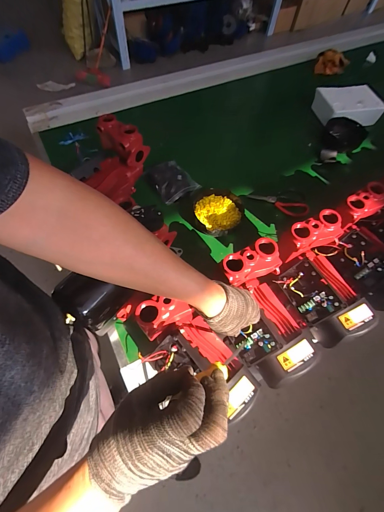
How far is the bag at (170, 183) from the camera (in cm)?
73.8
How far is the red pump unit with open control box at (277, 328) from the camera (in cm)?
46.8
